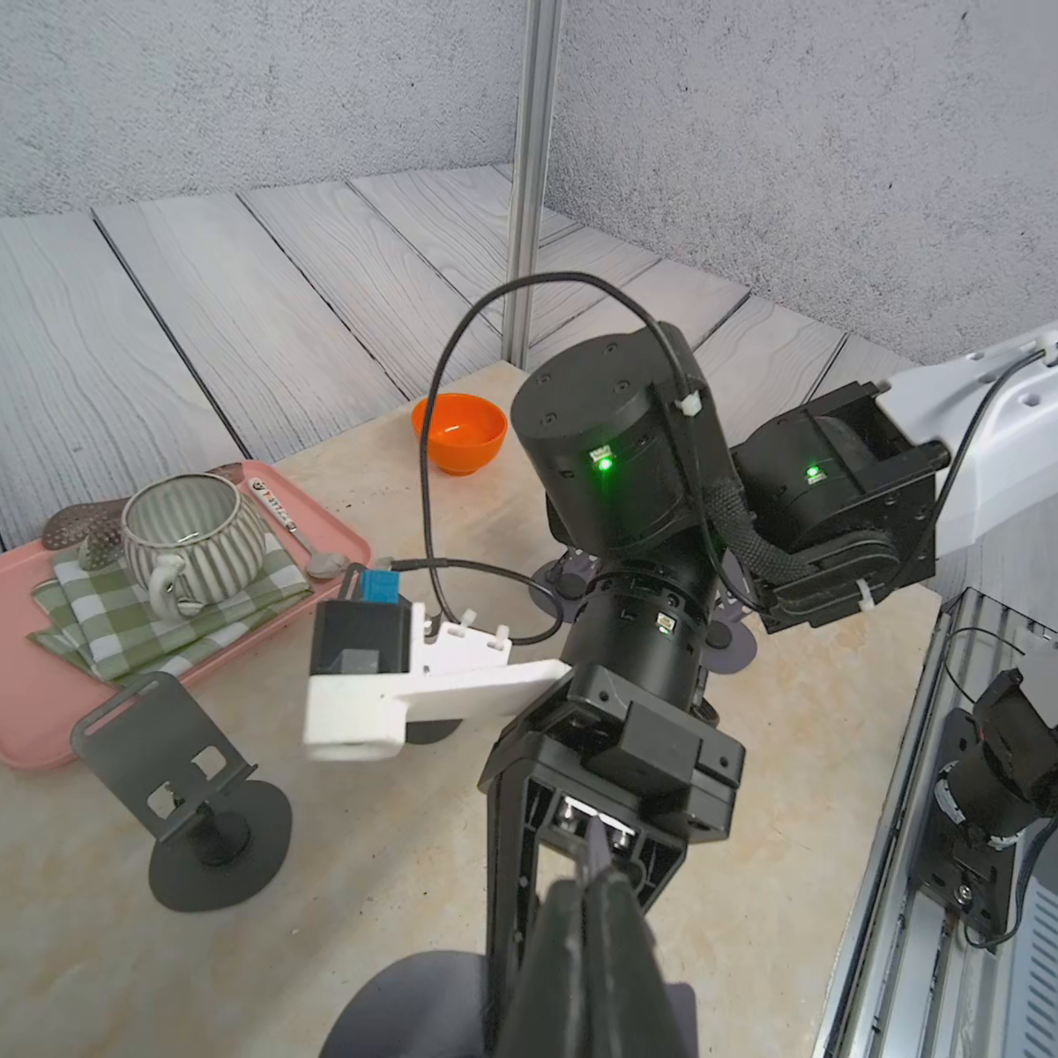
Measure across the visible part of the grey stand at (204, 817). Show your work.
Real span ≈ 14.8 cm
Endpoints: (131, 683), (248, 897)
Apparent span = √((248 − 131)² + (897 − 683)²) = 244 px
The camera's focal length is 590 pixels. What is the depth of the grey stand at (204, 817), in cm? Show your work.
Depth = focal length × real span ÷ apparent span = 590 × 14.8 ÷ 244 = 35.8 cm
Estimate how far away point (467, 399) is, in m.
0.72
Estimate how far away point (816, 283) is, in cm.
67.7
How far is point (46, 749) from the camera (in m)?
0.41
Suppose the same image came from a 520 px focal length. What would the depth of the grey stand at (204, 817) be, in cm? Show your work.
Depth = focal length × real span ÷ apparent span = 520 × 14.8 ÷ 244 = 31.5 cm
